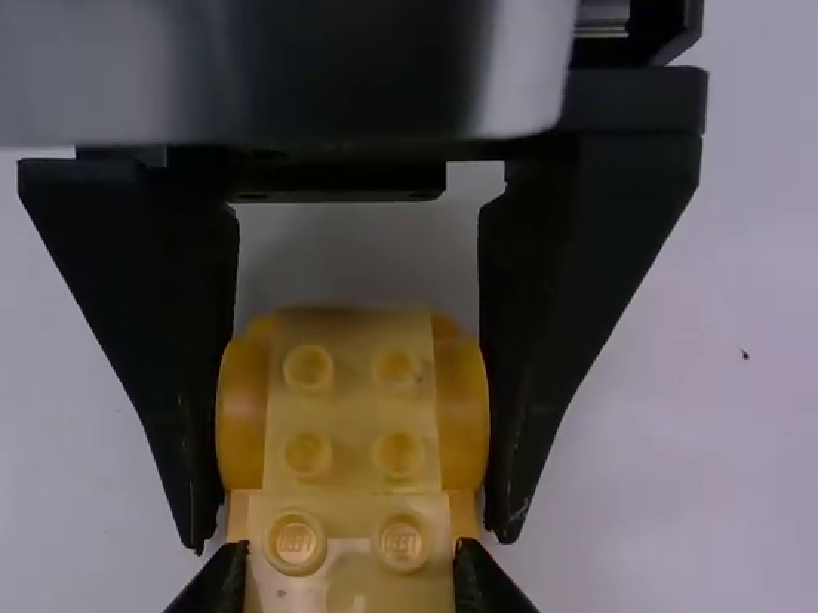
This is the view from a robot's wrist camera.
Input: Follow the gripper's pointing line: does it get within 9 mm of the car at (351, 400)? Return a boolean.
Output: false
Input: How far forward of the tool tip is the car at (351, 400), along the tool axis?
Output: 22 mm
